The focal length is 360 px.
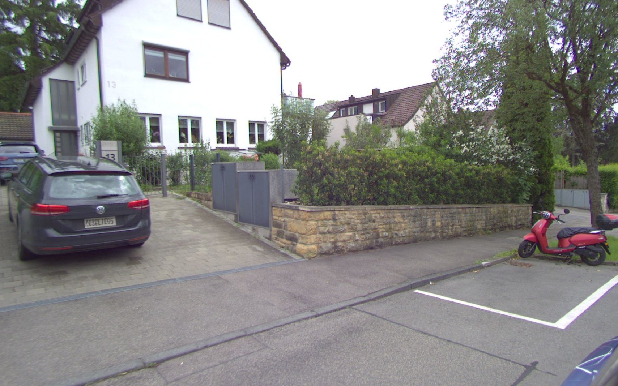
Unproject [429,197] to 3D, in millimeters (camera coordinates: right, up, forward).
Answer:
(3322, -108, 10036)

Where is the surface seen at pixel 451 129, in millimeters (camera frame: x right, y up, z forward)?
(6451, 2757, 16464)

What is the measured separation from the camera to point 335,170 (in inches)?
299

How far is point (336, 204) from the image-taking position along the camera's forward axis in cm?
775

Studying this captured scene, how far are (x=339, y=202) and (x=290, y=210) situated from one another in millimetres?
1209

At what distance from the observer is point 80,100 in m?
18.1

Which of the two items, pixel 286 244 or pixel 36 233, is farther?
pixel 286 244

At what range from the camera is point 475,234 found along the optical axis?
11.4 m

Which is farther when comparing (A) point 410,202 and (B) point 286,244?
(A) point 410,202

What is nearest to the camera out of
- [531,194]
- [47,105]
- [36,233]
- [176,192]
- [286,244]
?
[36,233]

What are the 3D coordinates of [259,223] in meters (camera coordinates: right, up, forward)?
(-1.11, -0.67, 8.06)

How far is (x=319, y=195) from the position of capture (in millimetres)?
7366

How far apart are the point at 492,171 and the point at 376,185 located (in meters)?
5.92

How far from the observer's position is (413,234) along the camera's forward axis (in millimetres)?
9141

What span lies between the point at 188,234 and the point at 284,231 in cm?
202

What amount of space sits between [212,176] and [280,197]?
8.68ft

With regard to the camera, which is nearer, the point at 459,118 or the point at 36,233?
the point at 36,233

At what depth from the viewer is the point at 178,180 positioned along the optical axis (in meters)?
13.9

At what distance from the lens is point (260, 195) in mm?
7921

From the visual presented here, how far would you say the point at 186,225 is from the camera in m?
8.09

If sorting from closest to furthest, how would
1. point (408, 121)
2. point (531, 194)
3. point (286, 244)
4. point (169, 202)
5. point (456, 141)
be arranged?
point (286, 244) < point (169, 202) < point (531, 194) < point (456, 141) < point (408, 121)

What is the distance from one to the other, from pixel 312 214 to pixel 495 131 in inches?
446

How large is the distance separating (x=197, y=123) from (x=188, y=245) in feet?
38.3
